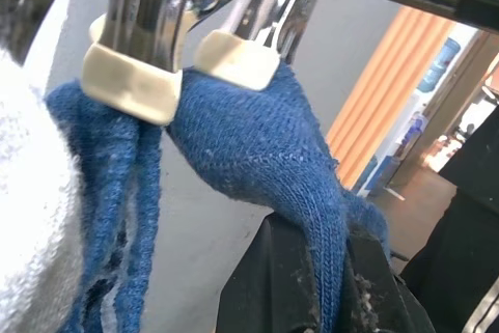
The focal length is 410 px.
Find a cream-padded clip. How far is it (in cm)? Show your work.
Position in the image: (238, 57)
Edge pixels: (198, 46), (273, 73)
Apparent size = sqrt((273 - 198)^2 + (73 - 46)^2) = 80 px
True size: about 1.8 cm
Distance from the camera = focal length * true size / apparent size = 410 * 1.8 / 80 = 9.2 cm
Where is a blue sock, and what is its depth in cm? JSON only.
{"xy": [254, 140], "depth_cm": 8.1}
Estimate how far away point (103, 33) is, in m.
0.08
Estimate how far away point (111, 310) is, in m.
0.09
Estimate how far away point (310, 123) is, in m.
0.09
